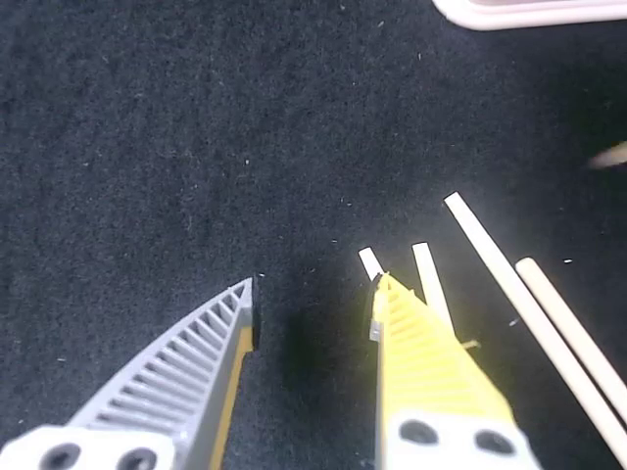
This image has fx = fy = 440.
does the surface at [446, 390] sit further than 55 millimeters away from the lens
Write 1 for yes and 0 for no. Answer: 1
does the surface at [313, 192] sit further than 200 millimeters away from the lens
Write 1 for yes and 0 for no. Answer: 0
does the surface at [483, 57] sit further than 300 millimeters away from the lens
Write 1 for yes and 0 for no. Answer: 0
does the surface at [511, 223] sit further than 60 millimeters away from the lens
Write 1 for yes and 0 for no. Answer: 1
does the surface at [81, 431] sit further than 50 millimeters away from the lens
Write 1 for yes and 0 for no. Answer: 1
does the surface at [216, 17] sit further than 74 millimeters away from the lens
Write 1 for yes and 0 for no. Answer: 1
